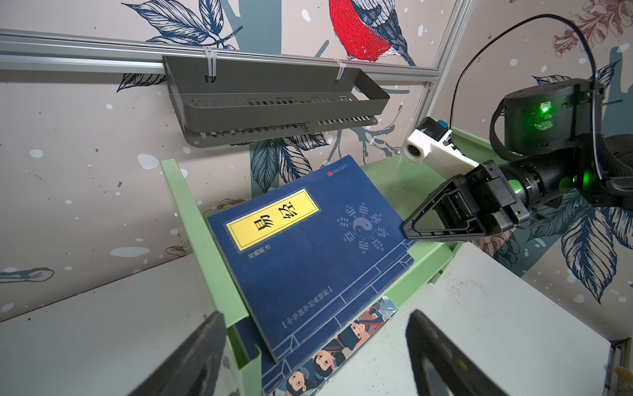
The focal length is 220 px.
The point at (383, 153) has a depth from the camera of 34.4 inches.
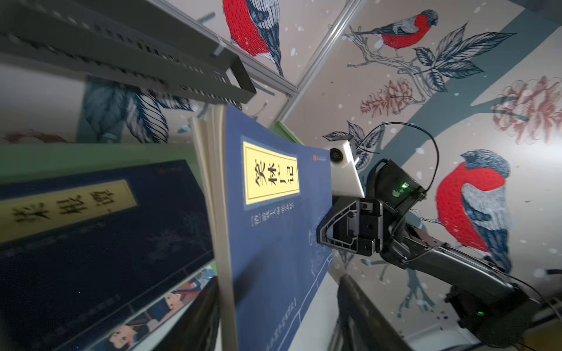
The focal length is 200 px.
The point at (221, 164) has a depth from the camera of 3.2 inches.
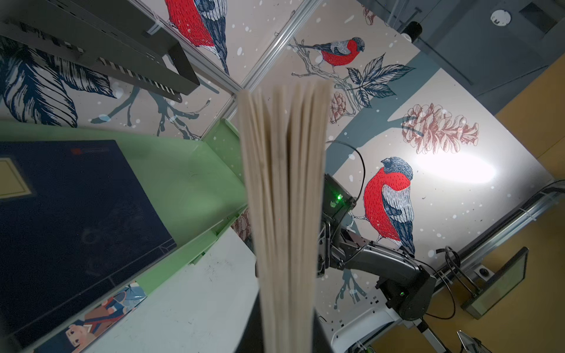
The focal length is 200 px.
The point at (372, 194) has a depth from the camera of 29.6 inches.
